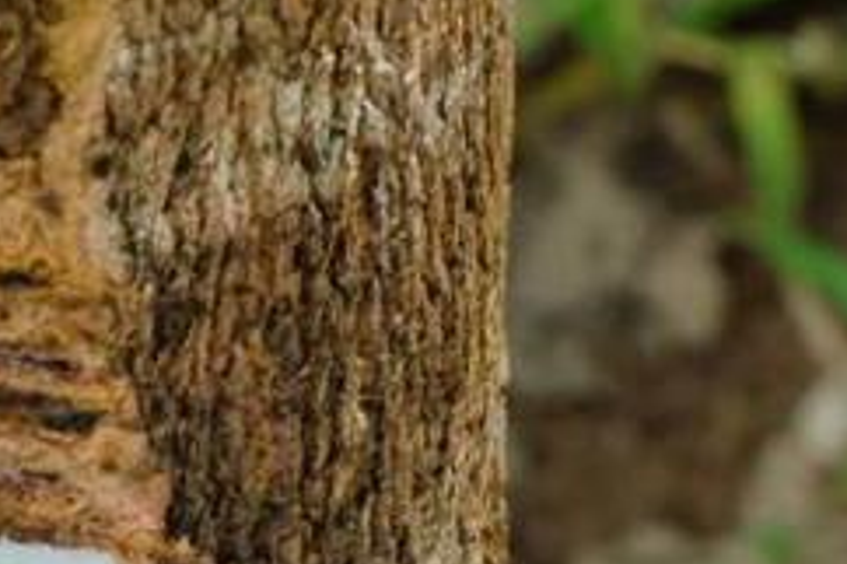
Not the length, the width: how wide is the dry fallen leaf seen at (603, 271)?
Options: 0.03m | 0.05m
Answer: 0.05m
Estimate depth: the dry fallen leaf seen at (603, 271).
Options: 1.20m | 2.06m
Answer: 1.20m
